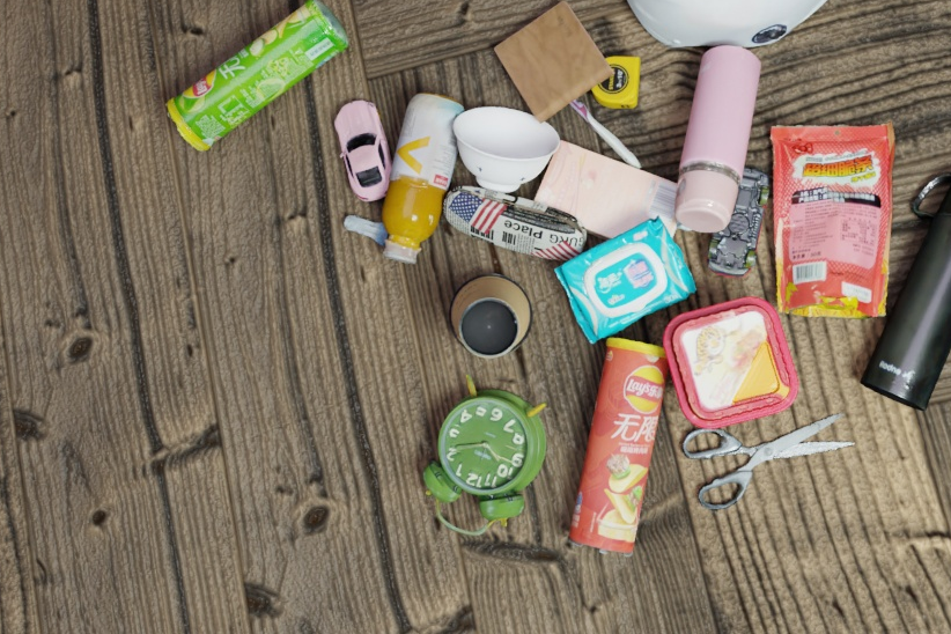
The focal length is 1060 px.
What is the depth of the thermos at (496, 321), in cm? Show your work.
Opposite edges: (491, 274), (491, 358)
Real size across the view ≈ 8.9 cm
Apparent size = 358 − 274 = 84 px
Distance from the camera = focal length × real size ÷ apparent size = 1060 × 8.9 ÷ 84 = 112.3 cm
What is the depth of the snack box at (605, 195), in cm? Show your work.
Opposite edges: (543, 175), (676, 226)
Real size across the view ≈ 15.7 cm
Apparent size = √((676 − 543)² + (226 − 175)²) = 142 px
Distance from the camera = focal length × real size ÷ apparent size = 1060 × 15.7 ÷ 142 = 117.2 cm
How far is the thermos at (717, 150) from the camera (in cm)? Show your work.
Opposite edges: (732, 46), (700, 232)
Real size across the view ≈ 20.0 cm
Apparent size = √((732 − 700)² + (232 − 46)²) = 189 px
Distance from the camera = focal length × real size ÷ apparent size = 1060 × 20.0 ÷ 189 = 112.2 cm
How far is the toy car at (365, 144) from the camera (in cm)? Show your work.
Opposite edges: (353, 100), (375, 201)
Real size across the view ≈ 11.9 cm
Apparent size = √((375 − 353)² + (201 − 100)²) = 103 px
Distance from the camera = focal length × real size ÷ apparent size = 1060 × 11.9 ÷ 103 = 122.5 cm
